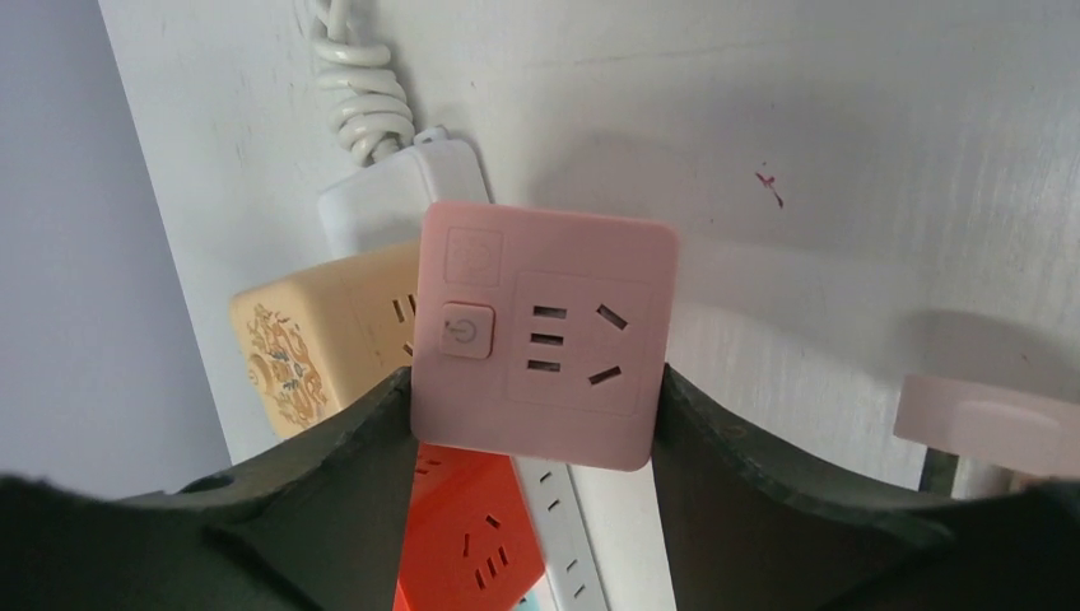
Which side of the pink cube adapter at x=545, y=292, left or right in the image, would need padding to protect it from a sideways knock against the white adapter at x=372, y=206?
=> Left
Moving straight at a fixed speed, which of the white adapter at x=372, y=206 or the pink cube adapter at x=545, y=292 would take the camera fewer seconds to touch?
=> The pink cube adapter
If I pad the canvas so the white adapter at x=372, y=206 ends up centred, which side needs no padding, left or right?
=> Right
